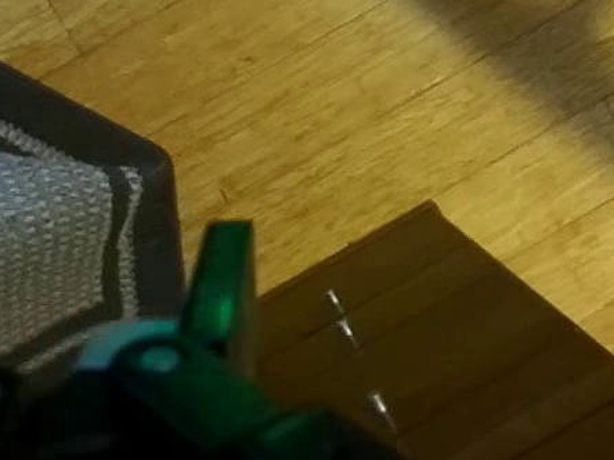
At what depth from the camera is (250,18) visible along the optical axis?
1382 mm

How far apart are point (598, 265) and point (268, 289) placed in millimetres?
485

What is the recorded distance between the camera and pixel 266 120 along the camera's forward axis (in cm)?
141.2

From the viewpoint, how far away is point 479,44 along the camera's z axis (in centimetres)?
141.1

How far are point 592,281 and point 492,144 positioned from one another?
257mm

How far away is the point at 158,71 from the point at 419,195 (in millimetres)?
408

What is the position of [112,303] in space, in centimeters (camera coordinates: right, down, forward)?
(-26.8, 10.0, 142.1)

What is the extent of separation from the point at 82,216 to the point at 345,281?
1.147 ft

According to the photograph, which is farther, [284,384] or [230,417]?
[284,384]

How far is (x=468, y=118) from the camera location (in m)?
1.43

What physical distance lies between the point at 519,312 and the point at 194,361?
0.85 meters

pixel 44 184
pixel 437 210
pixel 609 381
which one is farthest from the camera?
pixel 437 210

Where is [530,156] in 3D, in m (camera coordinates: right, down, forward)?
(0.322, -0.106, 1.449)

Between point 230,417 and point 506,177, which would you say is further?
point 506,177

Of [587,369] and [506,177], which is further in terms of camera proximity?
[506,177]

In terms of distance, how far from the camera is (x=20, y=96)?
138.4 cm

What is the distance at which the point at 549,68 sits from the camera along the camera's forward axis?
4.678 ft

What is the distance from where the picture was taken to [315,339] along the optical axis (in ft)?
3.87

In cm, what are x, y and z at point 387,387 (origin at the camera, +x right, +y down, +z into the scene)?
(7.5, 14.5, 95.0)

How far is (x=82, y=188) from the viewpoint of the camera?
1.32 m

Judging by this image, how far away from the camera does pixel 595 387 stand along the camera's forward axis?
2.458ft

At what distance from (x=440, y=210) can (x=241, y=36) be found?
37.7cm

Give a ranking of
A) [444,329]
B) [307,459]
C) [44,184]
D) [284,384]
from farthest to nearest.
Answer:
[44,184]
[284,384]
[444,329]
[307,459]
